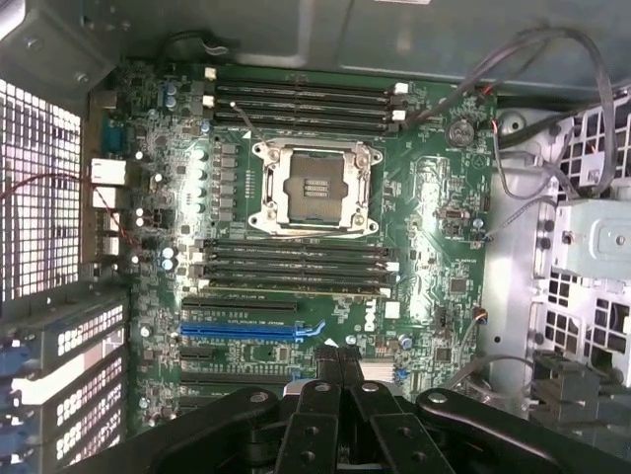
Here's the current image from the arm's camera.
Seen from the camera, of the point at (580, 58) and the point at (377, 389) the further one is the point at (580, 58).
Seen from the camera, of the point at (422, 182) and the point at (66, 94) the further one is the point at (422, 182).
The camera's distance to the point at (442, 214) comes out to 12.5 inches.
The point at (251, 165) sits 12.0 inches from the camera.
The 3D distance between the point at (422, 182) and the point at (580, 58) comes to 5.2 inches.
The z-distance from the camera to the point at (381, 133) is 12.1 inches.
